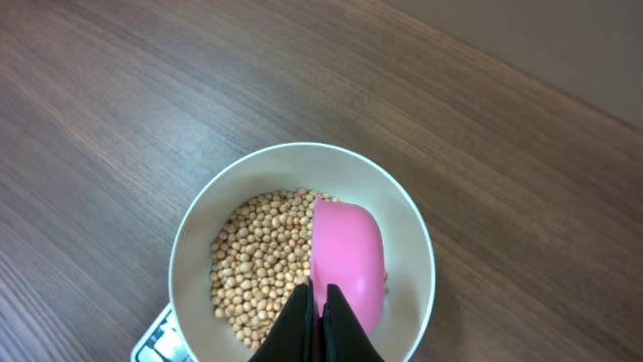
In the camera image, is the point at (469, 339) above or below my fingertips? below
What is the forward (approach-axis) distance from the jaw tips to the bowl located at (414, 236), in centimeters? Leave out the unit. 11.3
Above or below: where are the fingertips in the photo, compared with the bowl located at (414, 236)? below
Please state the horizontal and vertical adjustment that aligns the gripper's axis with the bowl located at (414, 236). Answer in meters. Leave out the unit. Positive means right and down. 0.064, 0.055
